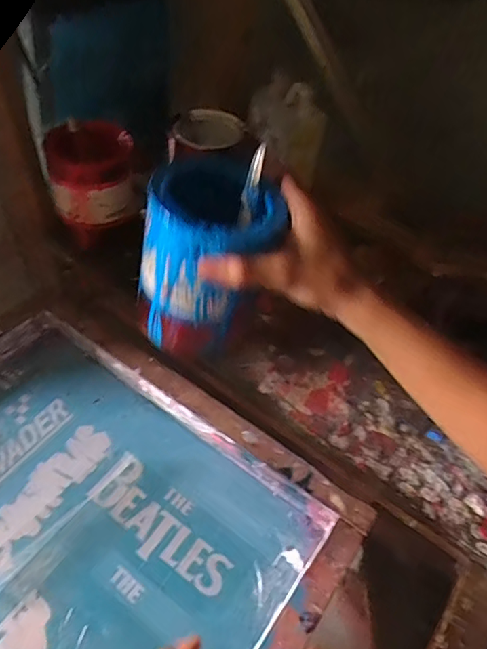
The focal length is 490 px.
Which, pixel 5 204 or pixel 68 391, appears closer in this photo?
pixel 68 391

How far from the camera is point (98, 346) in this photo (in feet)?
1.77

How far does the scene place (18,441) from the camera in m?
0.51

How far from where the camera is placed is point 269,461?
18.74 inches

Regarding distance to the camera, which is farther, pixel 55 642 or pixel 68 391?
pixel 68 391

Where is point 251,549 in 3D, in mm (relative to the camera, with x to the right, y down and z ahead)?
(8, 210, 457)

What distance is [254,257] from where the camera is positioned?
14.24 inches

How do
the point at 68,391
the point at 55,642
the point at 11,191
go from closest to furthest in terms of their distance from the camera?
1. the point at 55,642
2. the point at 68,391
3. the point at 11,191

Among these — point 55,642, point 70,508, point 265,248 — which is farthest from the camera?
point 70,508

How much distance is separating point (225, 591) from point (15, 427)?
0.885ft

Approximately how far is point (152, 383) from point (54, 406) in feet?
0.37

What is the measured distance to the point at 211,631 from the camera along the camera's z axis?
41.4 centimetres

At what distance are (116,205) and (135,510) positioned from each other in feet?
1.20

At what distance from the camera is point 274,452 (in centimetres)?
48.0

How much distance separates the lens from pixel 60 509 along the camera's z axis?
0.47 meters

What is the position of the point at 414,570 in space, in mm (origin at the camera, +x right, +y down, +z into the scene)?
(201, 291, 580)

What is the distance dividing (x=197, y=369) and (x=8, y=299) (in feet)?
1.01

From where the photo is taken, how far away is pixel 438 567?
0.57m

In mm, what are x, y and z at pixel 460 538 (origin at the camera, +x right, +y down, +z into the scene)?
(209, 207, 474)

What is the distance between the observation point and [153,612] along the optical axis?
421 millimetres

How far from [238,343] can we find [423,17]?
1.349ft

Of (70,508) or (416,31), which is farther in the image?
(416,31)

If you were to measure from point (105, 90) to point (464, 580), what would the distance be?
0.84 metres
